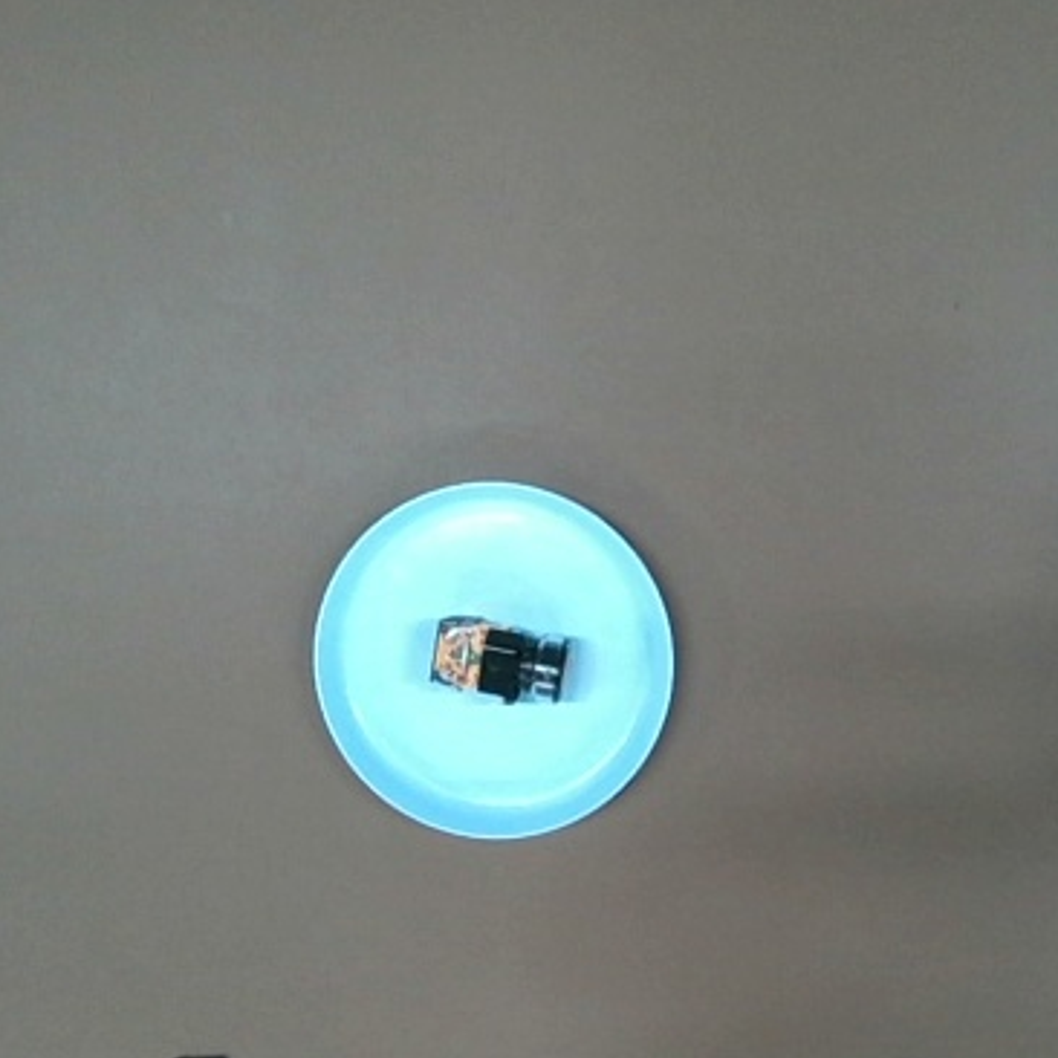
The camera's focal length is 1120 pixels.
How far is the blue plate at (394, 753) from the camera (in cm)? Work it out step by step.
True size ≈ 18.7 cm
Opposite edges: (313, 661), (674, 661)
Apparent size = 674 - 313 = 361 px
Depth = focal length * true size / apparent size = 1120 * 18.7 / 361 = 58.0 cm
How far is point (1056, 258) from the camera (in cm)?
55.7
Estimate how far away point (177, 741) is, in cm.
60.9
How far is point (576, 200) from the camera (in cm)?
55.7
